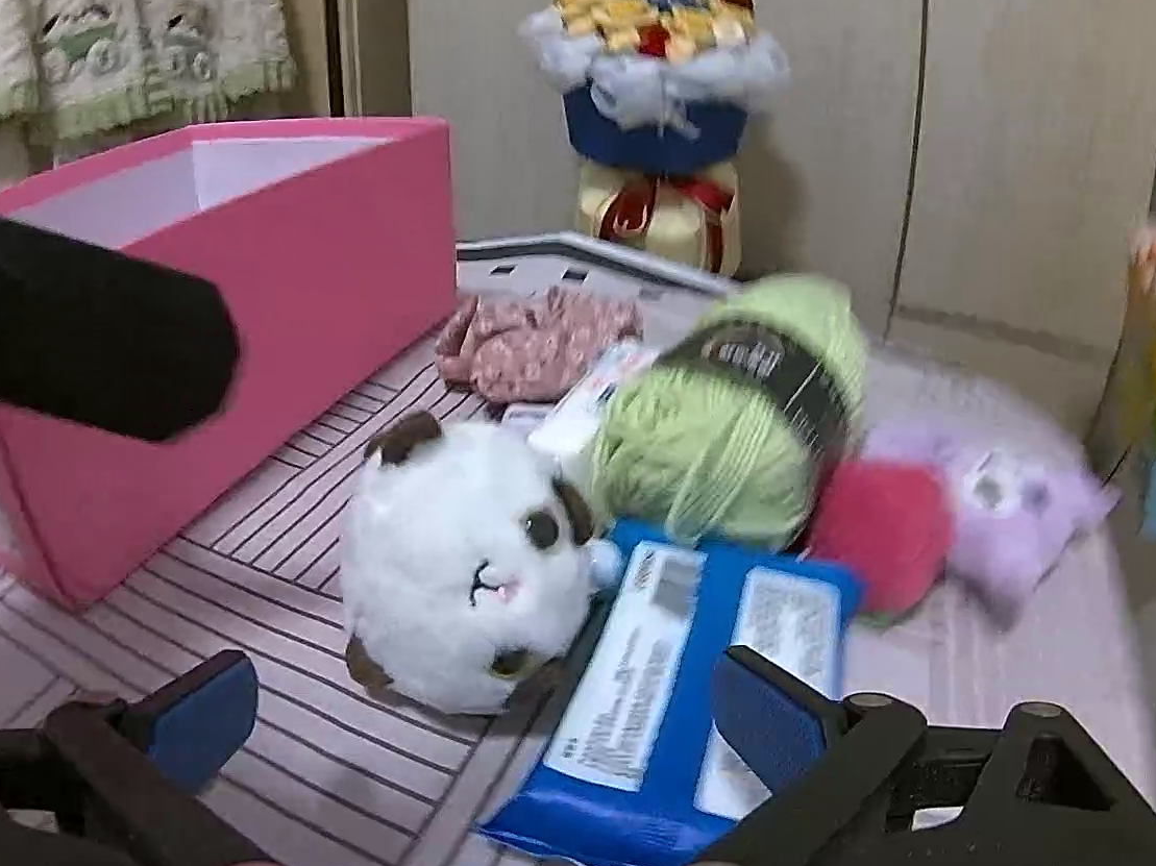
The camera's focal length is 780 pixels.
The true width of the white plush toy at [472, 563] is 6.6 cm.
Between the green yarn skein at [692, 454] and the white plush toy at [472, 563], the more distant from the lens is the green yarn skein.
